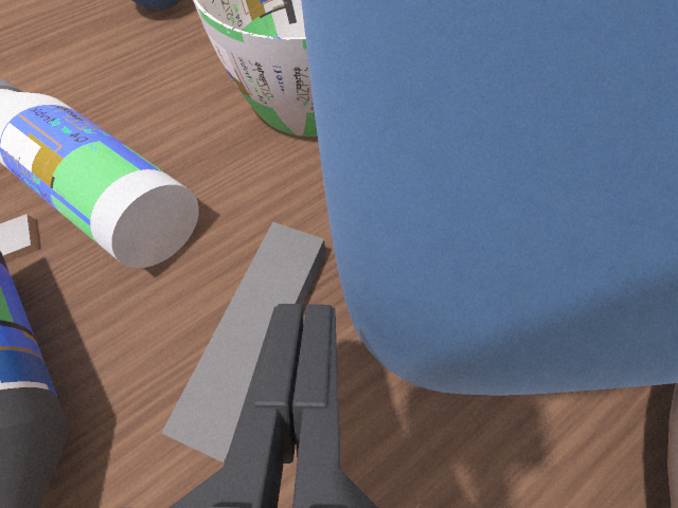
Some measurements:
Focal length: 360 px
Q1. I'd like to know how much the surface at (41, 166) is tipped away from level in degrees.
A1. Around 32°

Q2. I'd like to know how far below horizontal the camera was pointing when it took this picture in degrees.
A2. Around 65°

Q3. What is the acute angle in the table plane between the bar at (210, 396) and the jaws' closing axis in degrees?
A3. Around 70°

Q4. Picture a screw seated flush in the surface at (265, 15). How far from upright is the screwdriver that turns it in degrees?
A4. Around 77°

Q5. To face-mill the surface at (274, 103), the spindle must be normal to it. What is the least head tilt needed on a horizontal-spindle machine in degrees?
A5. Around 12°

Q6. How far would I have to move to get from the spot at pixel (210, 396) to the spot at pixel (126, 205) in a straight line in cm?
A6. Around 8.8 cm

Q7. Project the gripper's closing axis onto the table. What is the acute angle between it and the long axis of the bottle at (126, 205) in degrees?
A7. Around 35°

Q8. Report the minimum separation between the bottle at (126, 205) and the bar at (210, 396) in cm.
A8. Around 4.1 cm

